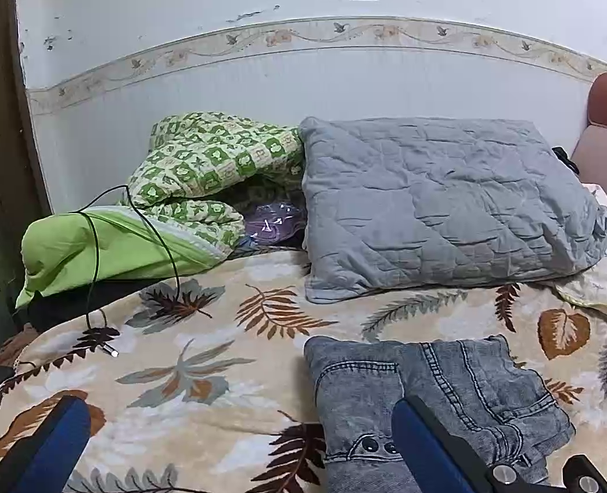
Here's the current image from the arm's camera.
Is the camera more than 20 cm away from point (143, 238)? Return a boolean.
true
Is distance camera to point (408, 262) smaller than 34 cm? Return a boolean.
false
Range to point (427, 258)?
around 56.4 cm
